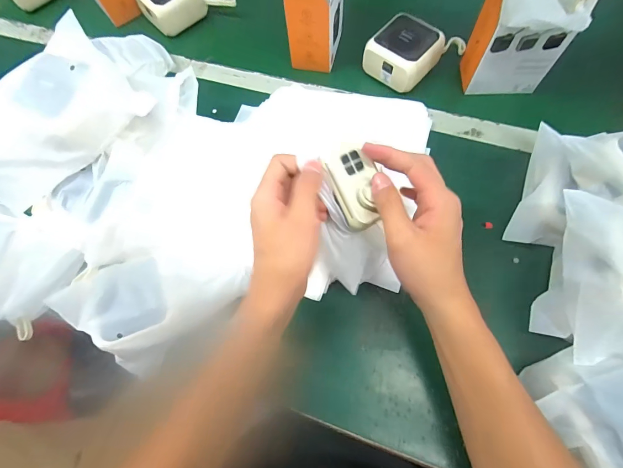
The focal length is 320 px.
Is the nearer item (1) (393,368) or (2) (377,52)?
(1) (393,368)

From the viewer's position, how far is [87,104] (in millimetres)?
329

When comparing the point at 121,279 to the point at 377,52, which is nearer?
the point at 121,279

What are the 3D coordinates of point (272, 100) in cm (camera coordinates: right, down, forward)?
(-6.0, -20.4, 49.6)

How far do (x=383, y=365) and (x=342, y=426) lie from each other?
7.5 centimetres

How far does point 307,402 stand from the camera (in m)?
0.35

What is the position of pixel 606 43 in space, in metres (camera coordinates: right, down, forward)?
(0.545, -0.351, 0.603)

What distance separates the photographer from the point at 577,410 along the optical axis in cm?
27.9

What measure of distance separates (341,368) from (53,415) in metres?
1.10

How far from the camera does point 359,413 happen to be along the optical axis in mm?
344

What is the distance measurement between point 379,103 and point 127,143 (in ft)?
1.14

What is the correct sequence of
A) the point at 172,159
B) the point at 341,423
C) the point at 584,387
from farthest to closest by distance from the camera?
the point at 172,159, the point at 341,423, the point at 584,387

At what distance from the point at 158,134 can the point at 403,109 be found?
13.33 inches

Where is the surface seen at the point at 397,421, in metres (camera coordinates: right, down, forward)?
(0.090, 0.195, 0.337)

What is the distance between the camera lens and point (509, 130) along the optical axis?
1.477 ft

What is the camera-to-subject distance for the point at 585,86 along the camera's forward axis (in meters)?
0.62

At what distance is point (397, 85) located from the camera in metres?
0.48

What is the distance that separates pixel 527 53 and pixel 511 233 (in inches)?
9.51

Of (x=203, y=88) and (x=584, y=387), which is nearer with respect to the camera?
(x=584, y=387)

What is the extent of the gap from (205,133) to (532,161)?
16.81 inches

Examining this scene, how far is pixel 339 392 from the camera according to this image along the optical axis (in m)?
0.35

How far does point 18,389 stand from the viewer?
92.0 centimetres

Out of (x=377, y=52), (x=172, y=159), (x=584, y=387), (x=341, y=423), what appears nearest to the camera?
(x=584, y=387)
